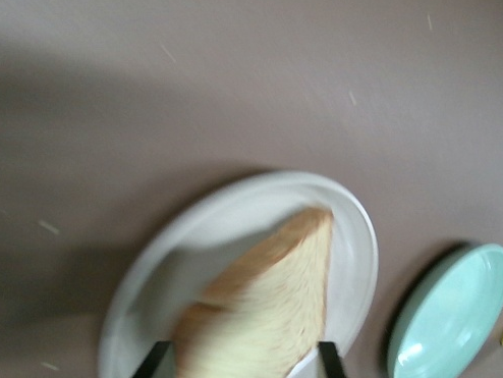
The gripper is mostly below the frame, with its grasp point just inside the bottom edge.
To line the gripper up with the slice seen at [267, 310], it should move 0.9 centimetres to the right and 0.1 centimetres up.
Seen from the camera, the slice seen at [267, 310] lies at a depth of 22.2 centimetres.
